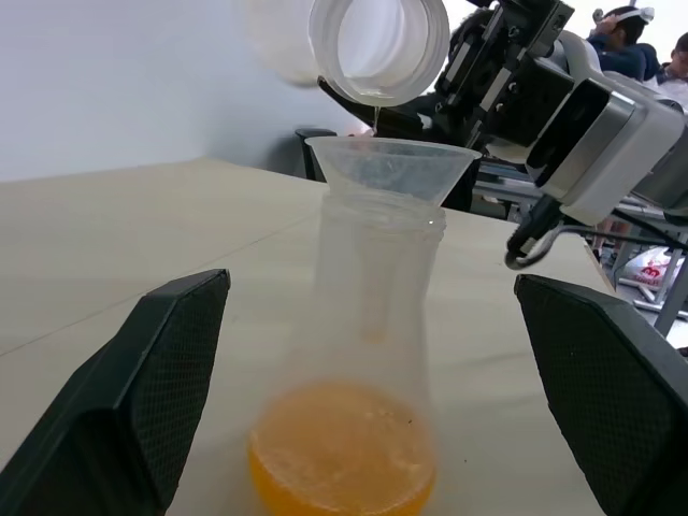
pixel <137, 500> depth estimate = 2.5 inches
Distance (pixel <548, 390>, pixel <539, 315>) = 0.6 inches
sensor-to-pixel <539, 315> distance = 3.6 inches
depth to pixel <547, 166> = 6.9 inches
